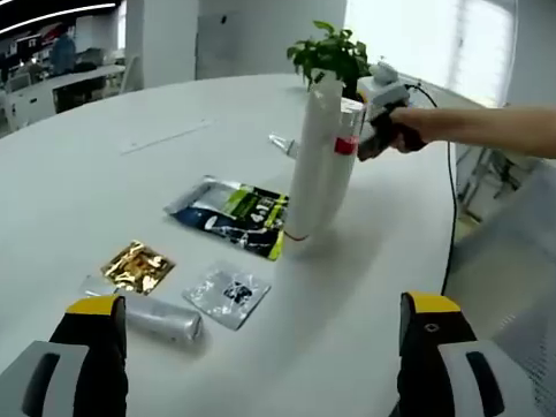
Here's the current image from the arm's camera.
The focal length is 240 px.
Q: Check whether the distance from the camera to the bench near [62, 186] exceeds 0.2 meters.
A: Yes.
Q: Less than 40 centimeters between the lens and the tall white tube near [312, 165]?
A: Yes.
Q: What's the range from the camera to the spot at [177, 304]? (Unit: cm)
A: 20.8 centimeters.
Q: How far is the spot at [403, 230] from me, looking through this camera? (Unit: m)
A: 0.334 meters.
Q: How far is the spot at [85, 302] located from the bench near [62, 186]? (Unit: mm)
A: 382 millimeters.
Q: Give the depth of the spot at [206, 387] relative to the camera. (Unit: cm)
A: 15.2 centimeters.
